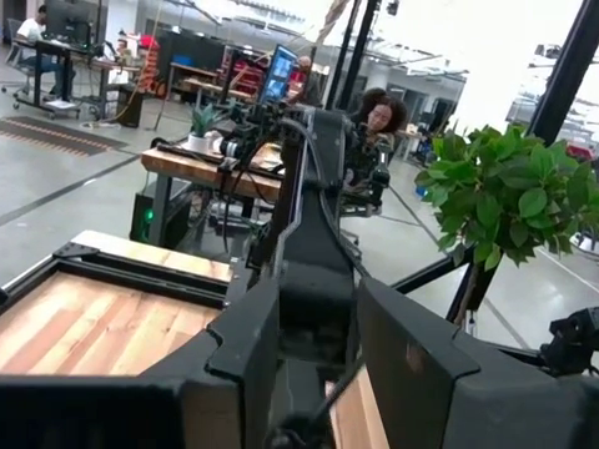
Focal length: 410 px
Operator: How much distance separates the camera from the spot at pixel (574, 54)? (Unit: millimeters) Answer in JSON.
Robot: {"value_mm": 603}
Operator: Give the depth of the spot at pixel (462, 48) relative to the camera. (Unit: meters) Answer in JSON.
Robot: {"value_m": 4.773}
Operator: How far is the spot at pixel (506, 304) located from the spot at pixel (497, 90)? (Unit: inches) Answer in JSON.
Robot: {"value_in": 106.2}
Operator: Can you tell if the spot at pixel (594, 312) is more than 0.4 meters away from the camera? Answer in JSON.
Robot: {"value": true}
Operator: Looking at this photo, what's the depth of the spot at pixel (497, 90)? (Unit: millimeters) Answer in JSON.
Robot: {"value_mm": 4787}
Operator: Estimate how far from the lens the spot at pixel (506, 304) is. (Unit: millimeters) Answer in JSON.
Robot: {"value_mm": 3421}
